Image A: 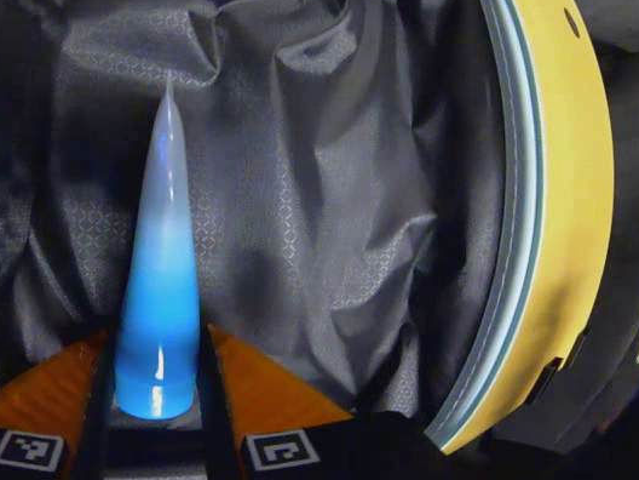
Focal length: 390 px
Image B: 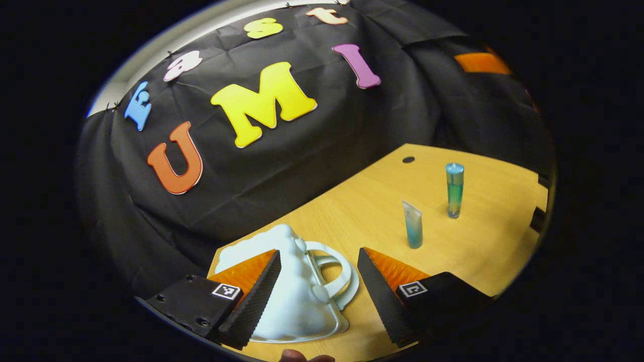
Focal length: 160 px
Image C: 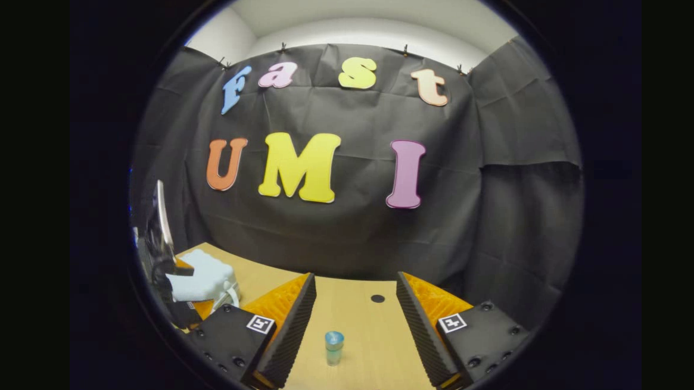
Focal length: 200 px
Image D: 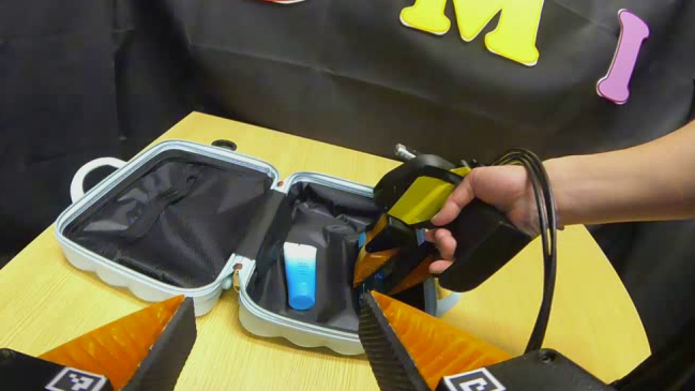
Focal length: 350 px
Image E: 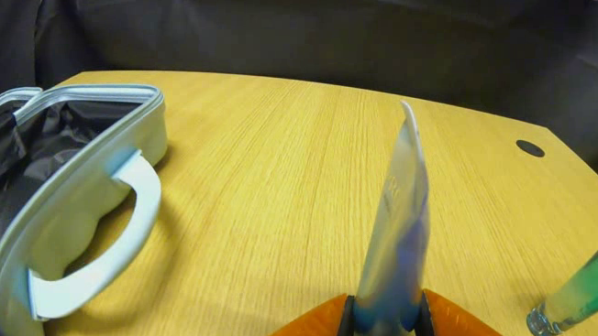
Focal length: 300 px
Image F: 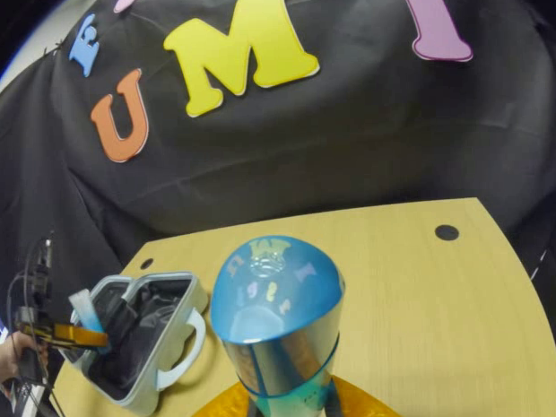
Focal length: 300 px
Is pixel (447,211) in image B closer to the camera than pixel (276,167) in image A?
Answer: no
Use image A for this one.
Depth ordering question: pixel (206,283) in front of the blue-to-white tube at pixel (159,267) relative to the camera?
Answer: no
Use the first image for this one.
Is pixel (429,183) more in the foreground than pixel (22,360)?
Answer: no
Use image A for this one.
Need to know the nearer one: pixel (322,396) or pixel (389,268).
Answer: pixel (322,396)
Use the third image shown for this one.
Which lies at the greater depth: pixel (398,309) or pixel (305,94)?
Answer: pixel (305,94)
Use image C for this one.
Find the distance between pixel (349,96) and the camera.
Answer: 29.0 inches
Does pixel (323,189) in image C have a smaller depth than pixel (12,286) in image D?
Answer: no
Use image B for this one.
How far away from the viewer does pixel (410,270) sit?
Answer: 3.4 inches
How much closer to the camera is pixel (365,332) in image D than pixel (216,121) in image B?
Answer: 12.7 inches
